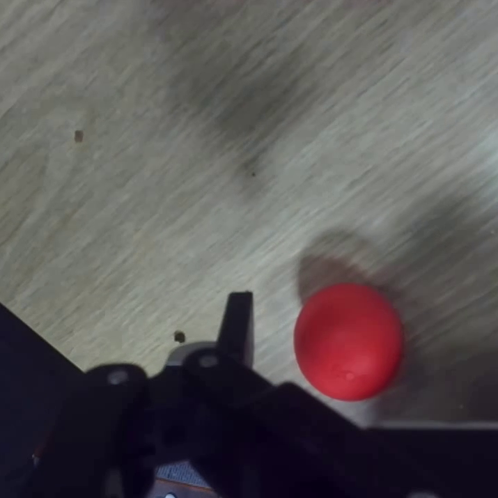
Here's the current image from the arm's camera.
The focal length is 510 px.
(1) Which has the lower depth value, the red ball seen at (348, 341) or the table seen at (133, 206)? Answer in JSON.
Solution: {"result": "red ball"}
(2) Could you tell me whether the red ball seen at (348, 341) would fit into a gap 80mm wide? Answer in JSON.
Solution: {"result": true}
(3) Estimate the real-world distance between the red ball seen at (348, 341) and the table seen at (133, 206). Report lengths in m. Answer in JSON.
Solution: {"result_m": 0.096}
